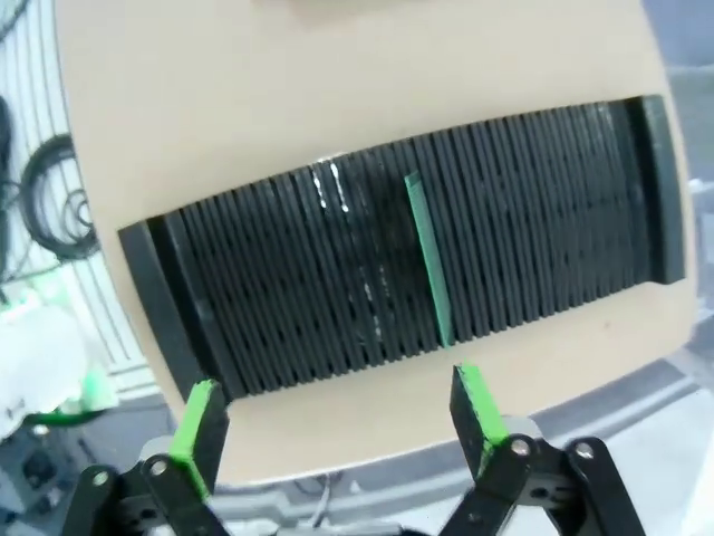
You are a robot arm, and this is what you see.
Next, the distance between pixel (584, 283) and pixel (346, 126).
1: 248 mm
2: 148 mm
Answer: 1: 248 mm
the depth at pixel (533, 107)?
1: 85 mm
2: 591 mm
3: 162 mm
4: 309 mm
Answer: 4: 309 mm
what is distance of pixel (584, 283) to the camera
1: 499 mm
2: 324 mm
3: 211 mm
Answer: 2: 324 mm
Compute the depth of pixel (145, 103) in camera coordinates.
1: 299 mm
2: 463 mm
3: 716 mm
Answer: 1: 299 mm
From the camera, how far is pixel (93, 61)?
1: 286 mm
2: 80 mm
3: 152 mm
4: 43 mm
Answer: 1: 286 mm
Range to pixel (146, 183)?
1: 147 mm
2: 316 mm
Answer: 2: 316 mm
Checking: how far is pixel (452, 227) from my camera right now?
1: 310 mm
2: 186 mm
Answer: 1: 310 mm
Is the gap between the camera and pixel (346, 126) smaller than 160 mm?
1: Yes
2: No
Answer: 2: No
